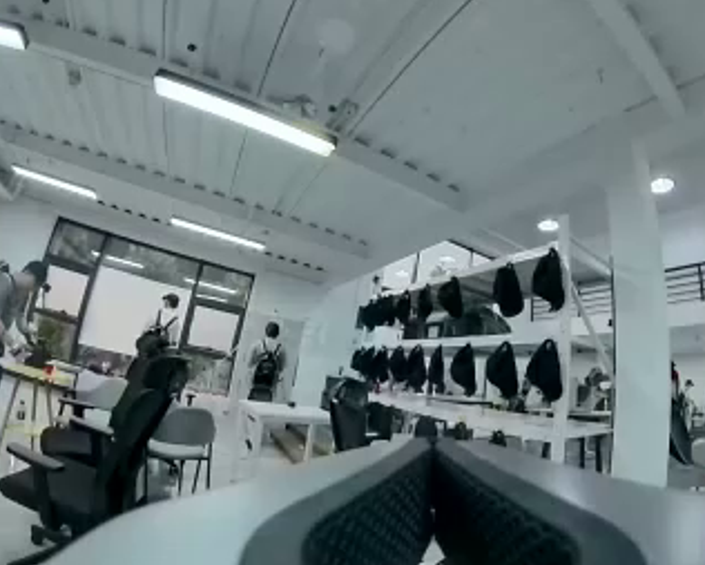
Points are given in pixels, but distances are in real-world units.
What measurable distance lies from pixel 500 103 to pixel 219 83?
193.4 centimetres

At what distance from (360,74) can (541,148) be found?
1393 mm

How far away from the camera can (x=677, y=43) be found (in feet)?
3.264

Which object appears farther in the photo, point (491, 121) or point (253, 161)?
point (253, 161)

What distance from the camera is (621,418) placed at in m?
1.234

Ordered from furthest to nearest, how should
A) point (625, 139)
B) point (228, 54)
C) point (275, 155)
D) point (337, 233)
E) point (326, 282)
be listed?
1. point (326, 282)
2. point (337, 233)
3. point (275, 155)
4. point (228, 54)
5. point (625, 139)

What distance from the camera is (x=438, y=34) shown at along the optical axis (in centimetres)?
151.5

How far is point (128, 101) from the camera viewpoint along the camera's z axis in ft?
8.198

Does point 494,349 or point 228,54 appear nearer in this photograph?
point 494,349

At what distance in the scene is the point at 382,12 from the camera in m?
1.470

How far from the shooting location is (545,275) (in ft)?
4.307

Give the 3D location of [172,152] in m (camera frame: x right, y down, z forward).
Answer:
(-1.838, -1.269, 3.190)

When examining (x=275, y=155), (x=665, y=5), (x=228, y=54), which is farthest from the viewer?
(x=275, y=155)

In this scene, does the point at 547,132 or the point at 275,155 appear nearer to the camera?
the point at 547,132

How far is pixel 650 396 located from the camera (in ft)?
3.799

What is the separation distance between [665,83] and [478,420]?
2.030 meters

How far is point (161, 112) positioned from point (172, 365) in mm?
2338

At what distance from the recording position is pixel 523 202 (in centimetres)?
238.7

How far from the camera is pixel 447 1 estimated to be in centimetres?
131.4

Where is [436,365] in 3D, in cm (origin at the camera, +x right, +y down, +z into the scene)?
(47.3, 48.4, 187.3)

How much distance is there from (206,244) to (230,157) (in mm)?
2359

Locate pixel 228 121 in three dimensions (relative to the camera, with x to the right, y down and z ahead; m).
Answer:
(-1.047, -1.292, 2.607)

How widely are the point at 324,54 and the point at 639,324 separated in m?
2.153
